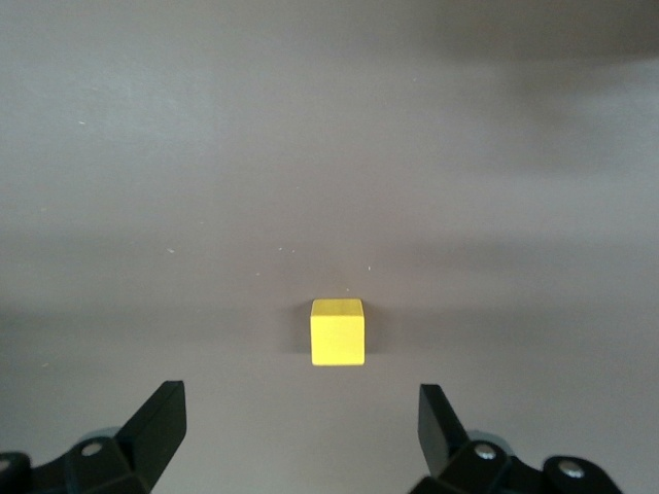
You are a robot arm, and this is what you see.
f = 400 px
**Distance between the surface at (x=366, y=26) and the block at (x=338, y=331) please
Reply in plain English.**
Straight line: 27.6 cm.

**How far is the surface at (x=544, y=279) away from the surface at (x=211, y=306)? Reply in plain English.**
Around 34.1 cm, point to point.

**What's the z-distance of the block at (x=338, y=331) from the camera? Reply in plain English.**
The depth is 36.4 cm.

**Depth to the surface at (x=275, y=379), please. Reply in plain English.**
Looks like 42.9 cm.

